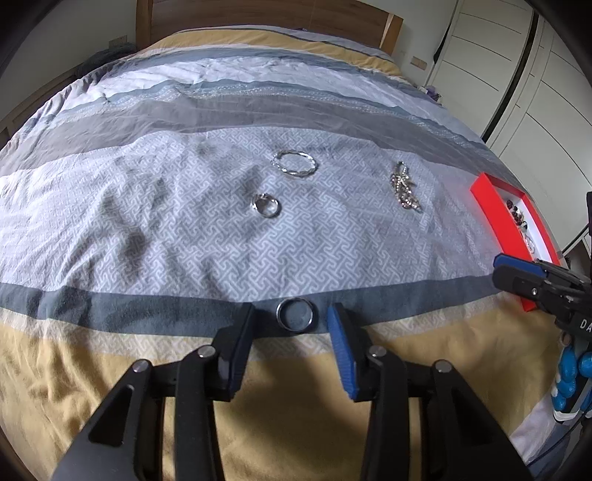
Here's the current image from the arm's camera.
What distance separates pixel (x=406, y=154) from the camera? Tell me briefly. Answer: From the lens, pixel (x=406, y=154) is about 10.1 in away.
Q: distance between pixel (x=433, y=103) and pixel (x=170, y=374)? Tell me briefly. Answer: The Euclidean distance from pixel (x=433, y=103) to pixel (x=170, y=374) measures 45.3 in.
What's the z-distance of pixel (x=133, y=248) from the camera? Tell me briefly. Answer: Pixel (x=133, y=248) lies at roughly 4.8 in from the camera.
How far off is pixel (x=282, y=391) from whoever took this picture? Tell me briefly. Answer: The range from the camera to pixel (x=282, y=391) is 3.8 in.
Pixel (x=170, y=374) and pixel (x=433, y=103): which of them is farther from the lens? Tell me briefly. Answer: Looking at pixel (x=170, y=374) and pixel (x=433, y=103), the one further back is pixel (x=433, y=103).
